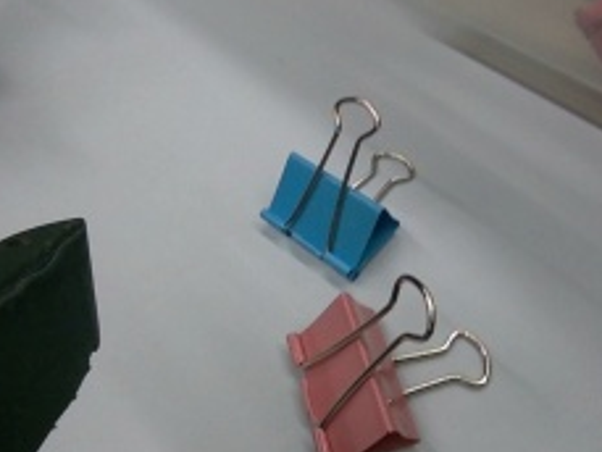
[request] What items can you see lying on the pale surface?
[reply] a blue binder clip and a pink binder clip
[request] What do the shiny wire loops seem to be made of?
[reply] metal
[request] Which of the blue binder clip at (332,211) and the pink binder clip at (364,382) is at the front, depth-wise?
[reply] The pink binder clip
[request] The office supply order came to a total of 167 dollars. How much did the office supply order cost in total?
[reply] The office supply order cost 167 dollars.
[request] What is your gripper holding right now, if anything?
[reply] nothing
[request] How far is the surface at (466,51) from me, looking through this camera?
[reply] ~25.0 centimeters
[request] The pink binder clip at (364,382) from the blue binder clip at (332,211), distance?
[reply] ~5.9 centimeters
